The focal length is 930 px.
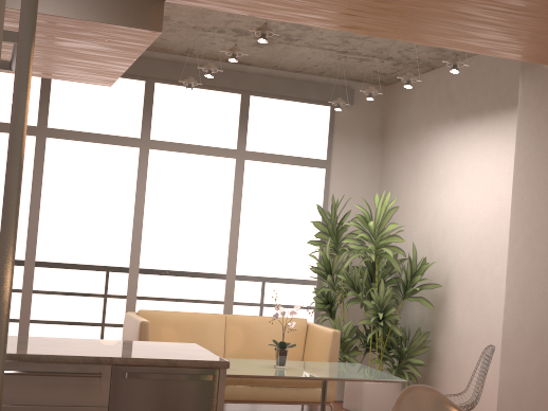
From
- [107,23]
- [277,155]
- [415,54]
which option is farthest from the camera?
[277,155]

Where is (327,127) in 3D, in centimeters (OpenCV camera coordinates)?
(59, -85, 1025)

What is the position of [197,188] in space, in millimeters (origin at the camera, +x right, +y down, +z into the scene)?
(-797, -181, 9802)

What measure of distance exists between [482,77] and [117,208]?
3.85 m

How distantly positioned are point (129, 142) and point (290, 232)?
1.96 metres

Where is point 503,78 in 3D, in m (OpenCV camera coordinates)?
(2.00, -1.10, 8.06)

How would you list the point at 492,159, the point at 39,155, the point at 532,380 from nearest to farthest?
the point at 532,380 < the point at 492,159 < the point at 39,155

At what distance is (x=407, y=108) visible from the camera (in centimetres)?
989

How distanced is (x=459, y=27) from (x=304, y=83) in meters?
4.97

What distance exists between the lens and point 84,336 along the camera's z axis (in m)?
9.43

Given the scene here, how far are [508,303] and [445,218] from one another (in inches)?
101

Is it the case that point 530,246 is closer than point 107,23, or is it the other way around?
point 107,23

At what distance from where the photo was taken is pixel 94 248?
948 cm

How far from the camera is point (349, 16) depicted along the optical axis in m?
5.22

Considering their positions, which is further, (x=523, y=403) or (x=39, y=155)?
(x=39, y=155)

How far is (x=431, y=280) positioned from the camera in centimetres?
901

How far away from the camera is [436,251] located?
29.4 feet

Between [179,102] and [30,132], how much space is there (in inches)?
60.1

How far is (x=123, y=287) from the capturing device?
955 centimetres

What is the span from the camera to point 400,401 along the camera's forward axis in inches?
173

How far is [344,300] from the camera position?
10270mm

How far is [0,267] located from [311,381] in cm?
695

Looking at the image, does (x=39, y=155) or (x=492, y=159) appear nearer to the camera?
(x=492, y=159)
